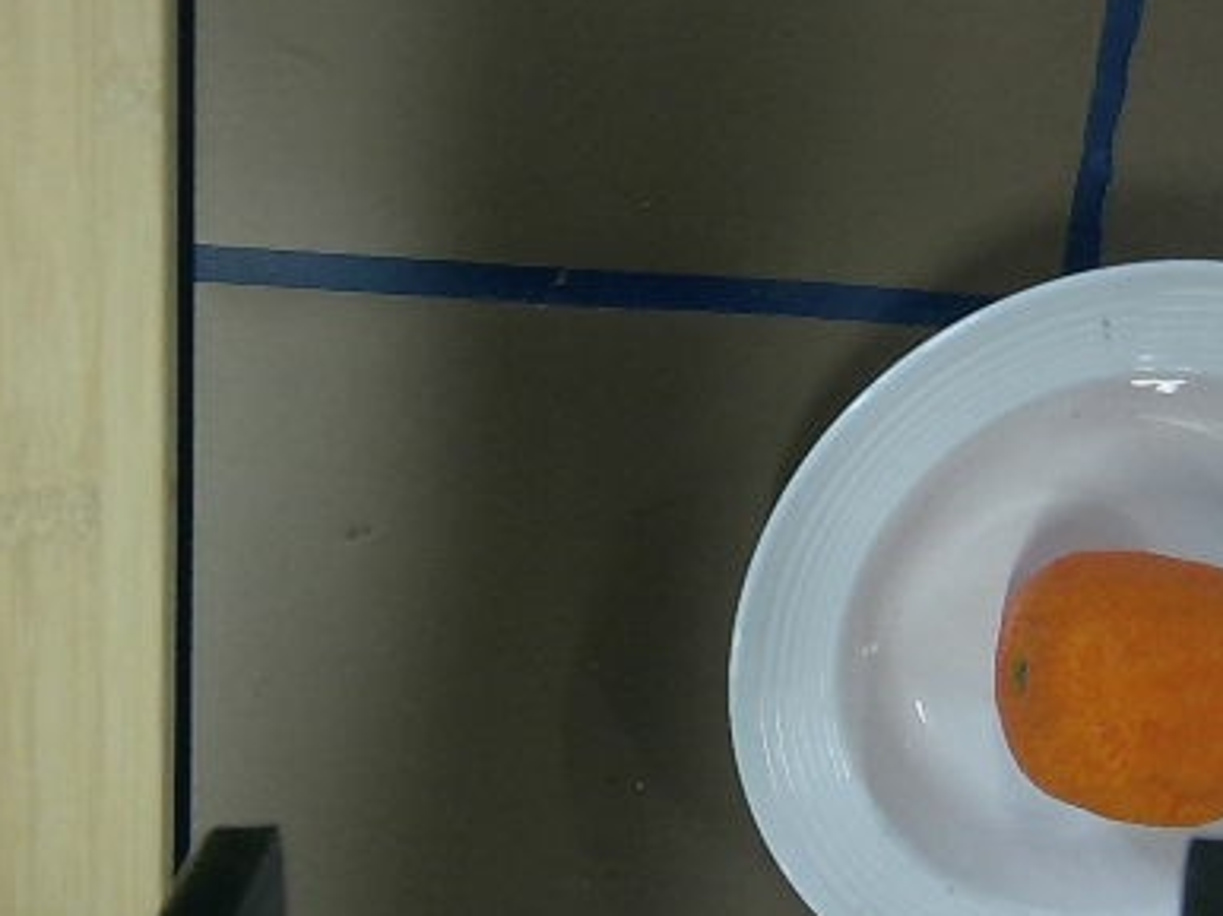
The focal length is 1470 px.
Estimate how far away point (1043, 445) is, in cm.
39.6
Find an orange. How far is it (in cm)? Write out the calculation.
Position in the image: (1148, 670)
Opposite edges: (1150, 556), (1150, 822)
Span in pixels = 822 - 556 = 266 px
Real span: about 6.8 cm
Depth = focal length * real span / span in pixels = 1470 * 6.8 / 266 = 37.6 cm
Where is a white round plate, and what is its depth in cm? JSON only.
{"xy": [1211, 410], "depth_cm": 39.3}
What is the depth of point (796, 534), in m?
0.38
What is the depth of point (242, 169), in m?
0.38
